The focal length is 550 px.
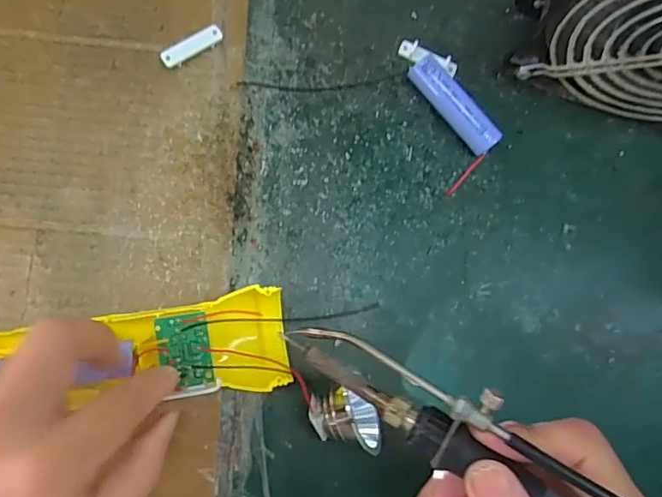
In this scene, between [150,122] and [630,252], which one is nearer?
[150,122]

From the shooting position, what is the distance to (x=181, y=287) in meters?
0.286

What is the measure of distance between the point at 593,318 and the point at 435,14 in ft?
0.660

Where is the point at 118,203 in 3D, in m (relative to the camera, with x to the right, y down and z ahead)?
(-0.114, -0.024, 0.284)

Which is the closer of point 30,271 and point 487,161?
point 30,271

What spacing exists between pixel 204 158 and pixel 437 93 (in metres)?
0.136

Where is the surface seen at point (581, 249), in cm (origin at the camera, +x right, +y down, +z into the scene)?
(14.4, 0.1, 33.0)

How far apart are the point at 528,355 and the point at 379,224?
4.41 inches

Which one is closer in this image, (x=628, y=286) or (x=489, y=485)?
(x=489, y=485)

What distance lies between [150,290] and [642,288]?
279 mm

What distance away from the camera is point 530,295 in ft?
1.065

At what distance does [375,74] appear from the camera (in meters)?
0.324

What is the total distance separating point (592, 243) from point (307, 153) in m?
0.173

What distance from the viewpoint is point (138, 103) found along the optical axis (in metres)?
0.292

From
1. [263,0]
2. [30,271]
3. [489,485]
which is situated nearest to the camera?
[489,485]

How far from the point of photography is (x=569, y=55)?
29.5cm

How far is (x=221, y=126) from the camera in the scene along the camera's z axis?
0.982 feet

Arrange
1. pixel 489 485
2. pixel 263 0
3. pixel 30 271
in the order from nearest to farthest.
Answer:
pixel 489 485
pixel 30 271
pixel 263 0

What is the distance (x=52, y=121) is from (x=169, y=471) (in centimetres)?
19.3

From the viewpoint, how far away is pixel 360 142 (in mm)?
318

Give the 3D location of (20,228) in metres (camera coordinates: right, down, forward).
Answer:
(-0.162, -0.010, 0.273)

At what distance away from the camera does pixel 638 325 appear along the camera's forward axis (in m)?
0.330

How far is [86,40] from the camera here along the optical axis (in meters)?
0.290
